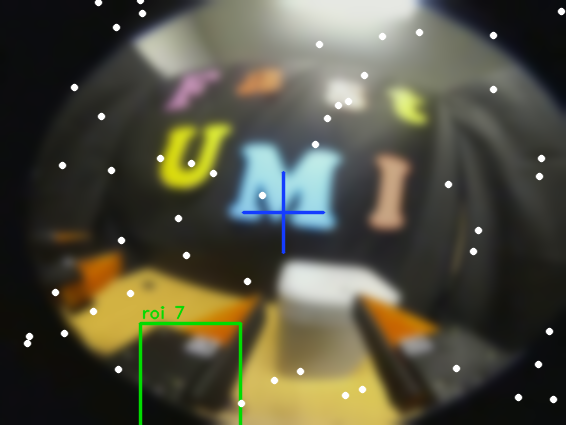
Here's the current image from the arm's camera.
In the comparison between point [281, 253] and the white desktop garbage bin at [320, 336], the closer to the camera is the white desktop garbage bin at [320, 336].
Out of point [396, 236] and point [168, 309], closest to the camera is point [168, 309].
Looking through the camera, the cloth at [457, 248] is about 0.52 m away.
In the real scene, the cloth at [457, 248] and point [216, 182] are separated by 1.01 m, point to point.
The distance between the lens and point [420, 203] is 0.61 m.
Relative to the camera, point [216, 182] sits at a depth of 0.62 m.
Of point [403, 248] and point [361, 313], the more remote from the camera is point [403, 248].
